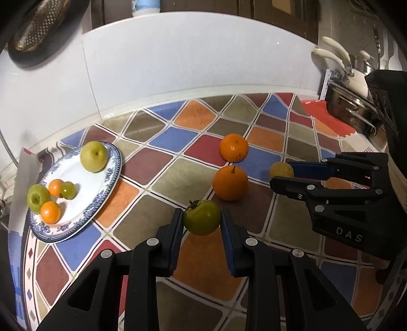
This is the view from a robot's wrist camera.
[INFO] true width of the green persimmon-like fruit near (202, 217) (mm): 28
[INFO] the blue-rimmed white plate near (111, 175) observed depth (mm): 199
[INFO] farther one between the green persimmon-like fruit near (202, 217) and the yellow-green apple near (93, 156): yellow-green apple
